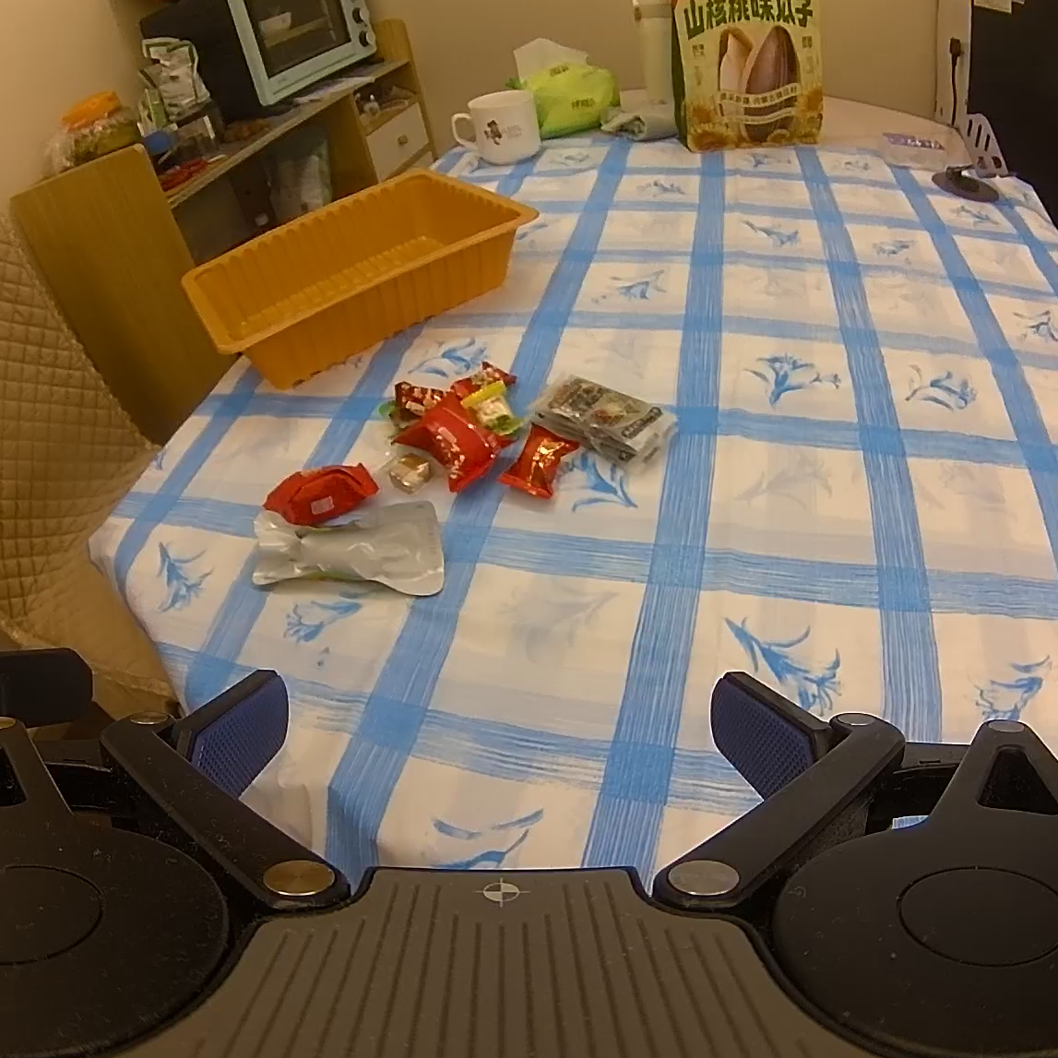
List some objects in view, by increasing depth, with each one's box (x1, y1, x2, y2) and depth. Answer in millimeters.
1. clear plastic snack packet: [252, 500, 444, 596], 372 mm
2. clear plastic snack packet: [534, 374, 675, 466], 390 mm
3. red snack packet: [499, 424, 579, 499], 393 mm
4. red snack packet: [264, 464, 378, 526], 403 mm
5. red snack packet: [393, 394, 504, 493], 404 mm
6. clear plastic snack packet: [381, 451, 435, 494], 416 mm
7. red snack packet: [394, 382, 446, 420], 439 mm
8. orange plastic basket: [183, 170, 538, 388], 637 mm
9. white mug: [451, 89, 541, 164], 757 mm
10. green tissue pack: [518, 63, 620, 138], 820 mm
11. wooden cabinet: [11, 20, 434, 444], 960 mm

